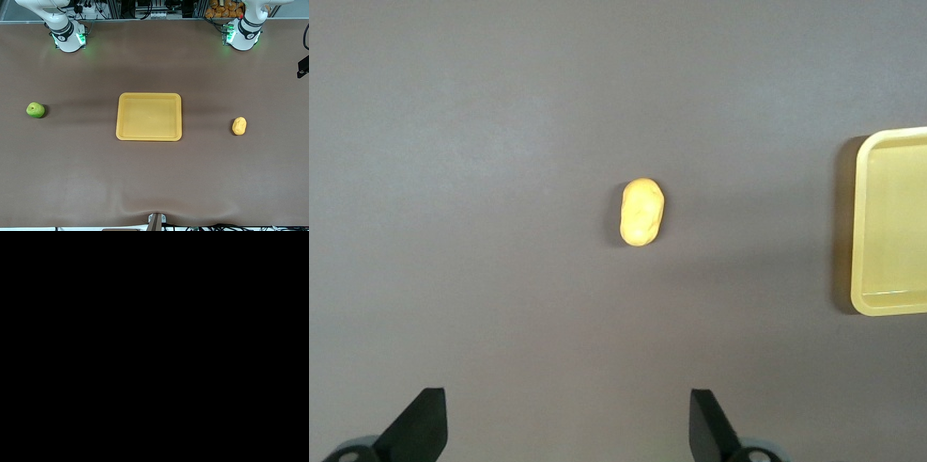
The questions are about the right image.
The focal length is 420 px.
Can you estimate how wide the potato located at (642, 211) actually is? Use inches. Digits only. 2.3
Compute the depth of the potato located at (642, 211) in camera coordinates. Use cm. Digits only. 55.0
